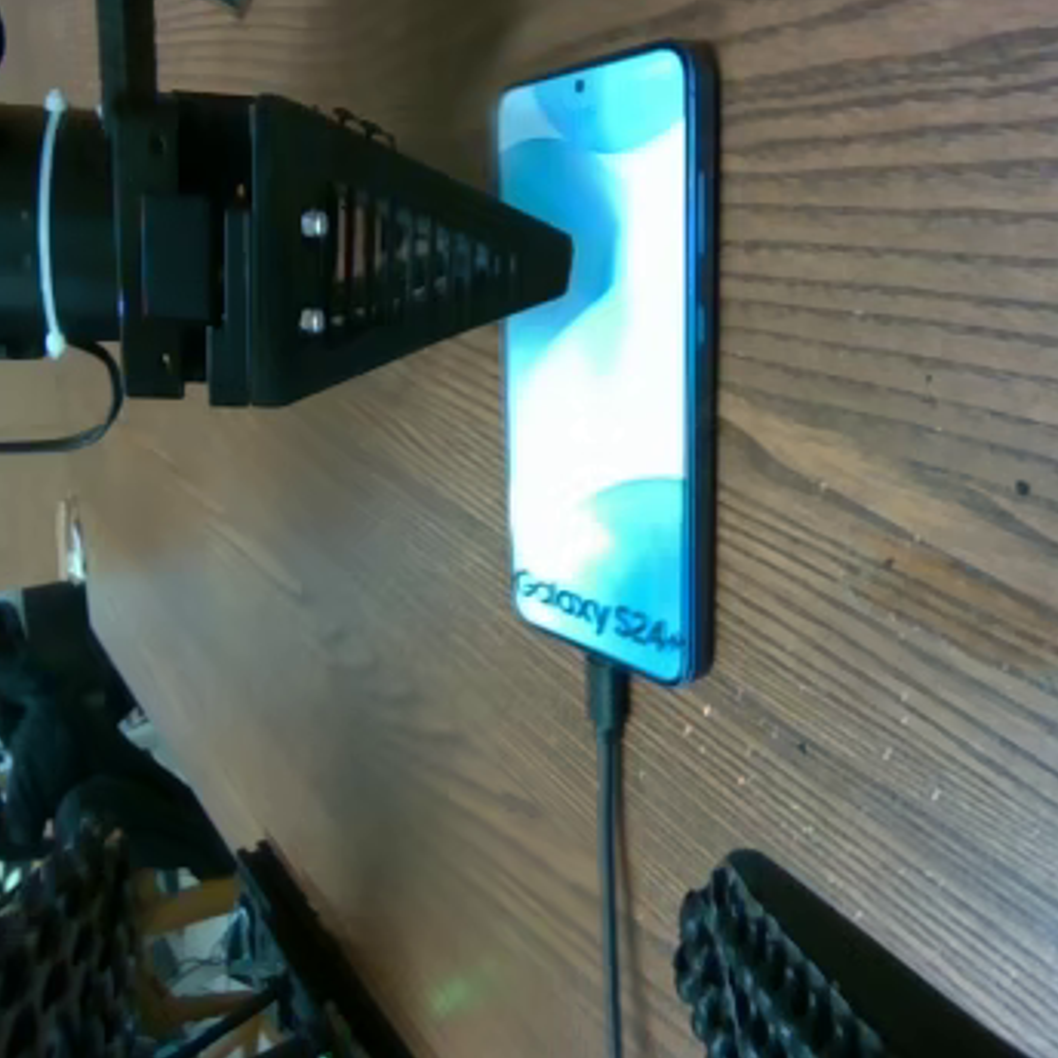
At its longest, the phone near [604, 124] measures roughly 16 cm.
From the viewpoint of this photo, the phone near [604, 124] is 25 cm away.
